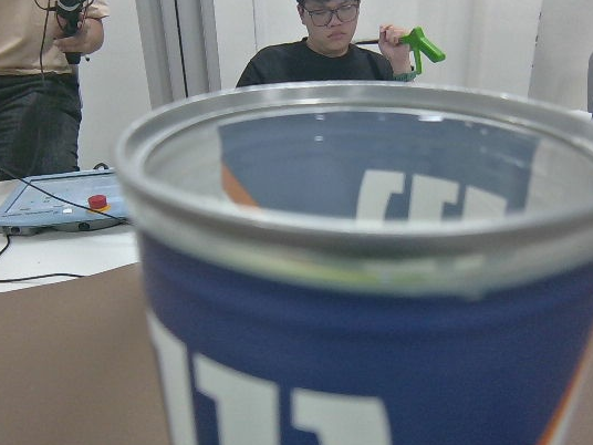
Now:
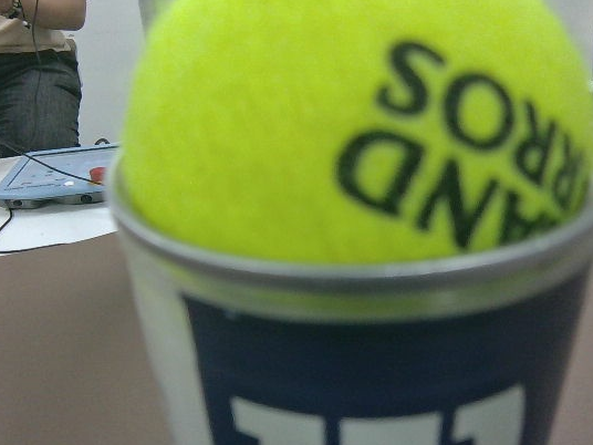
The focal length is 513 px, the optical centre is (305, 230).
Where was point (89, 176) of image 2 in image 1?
[87, 204]
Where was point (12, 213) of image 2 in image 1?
[10, 239]
